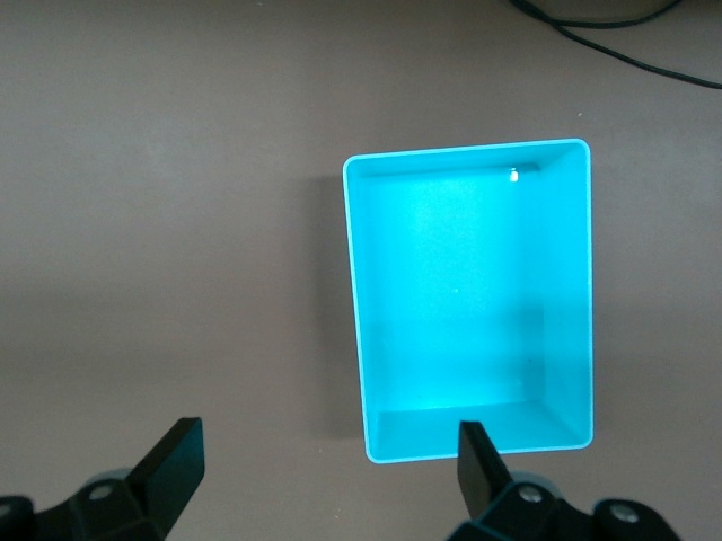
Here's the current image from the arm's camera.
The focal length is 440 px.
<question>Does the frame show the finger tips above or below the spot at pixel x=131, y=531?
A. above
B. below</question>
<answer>A</answer>
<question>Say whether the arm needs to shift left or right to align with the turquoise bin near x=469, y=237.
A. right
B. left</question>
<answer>A</answer>
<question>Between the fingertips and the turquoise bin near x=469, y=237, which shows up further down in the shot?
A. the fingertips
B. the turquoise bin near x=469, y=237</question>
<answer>A</answer>
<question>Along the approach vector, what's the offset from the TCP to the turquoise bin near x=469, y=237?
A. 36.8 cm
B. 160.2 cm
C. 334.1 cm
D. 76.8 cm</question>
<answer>A</answer>
